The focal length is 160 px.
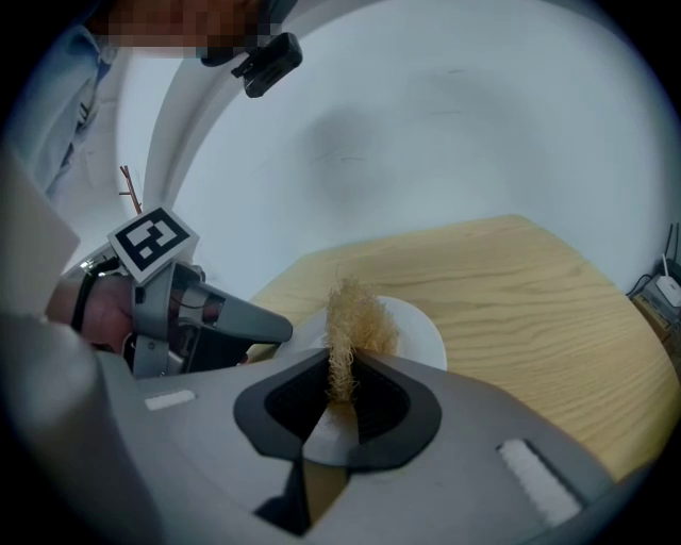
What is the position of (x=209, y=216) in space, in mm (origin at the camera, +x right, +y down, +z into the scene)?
(-619, -251, 605)

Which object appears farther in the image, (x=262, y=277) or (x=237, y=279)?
(x=237, y=279)

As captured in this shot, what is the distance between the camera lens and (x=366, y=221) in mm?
377

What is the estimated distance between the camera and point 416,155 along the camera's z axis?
0.876 feet

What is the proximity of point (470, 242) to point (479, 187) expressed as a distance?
0.15 m

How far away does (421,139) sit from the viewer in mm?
247

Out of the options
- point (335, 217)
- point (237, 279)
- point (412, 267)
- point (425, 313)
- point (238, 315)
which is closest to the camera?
point (238, 315)

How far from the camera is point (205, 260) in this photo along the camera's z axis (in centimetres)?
81.7

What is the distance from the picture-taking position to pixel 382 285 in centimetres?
21.1

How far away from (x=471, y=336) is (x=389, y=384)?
0.09m

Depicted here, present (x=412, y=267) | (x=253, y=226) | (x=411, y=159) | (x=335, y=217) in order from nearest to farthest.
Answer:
(x=412, y=267)
(x=411, y=159)
(x=335, y=217)
(x=253, y=226)

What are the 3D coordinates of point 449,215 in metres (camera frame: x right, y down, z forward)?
(0.231, -0.118, 0.298)

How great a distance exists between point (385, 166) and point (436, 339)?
334mm

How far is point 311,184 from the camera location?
378 mm

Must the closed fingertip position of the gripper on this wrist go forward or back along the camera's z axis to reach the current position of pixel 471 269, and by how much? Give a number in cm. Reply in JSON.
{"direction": "forward", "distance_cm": 5.6}

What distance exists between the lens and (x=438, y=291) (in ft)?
0.52

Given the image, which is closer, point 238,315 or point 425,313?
point 238,315

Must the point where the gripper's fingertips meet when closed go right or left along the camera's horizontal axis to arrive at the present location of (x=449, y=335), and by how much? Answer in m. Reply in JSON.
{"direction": "right", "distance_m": 0.095}

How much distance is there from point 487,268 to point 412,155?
0.856ft

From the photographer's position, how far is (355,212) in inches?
14.76

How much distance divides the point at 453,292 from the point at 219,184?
761 mm

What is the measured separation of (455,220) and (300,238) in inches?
16.25

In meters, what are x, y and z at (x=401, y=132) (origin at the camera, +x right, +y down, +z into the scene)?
(0.120, -0.276, 0.253)

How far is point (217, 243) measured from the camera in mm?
676

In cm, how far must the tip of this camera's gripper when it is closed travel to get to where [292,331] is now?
7.2

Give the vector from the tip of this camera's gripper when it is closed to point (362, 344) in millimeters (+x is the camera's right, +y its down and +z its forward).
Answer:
(21, -1, 0)

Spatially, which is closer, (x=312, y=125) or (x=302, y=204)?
(x=312, y=125)
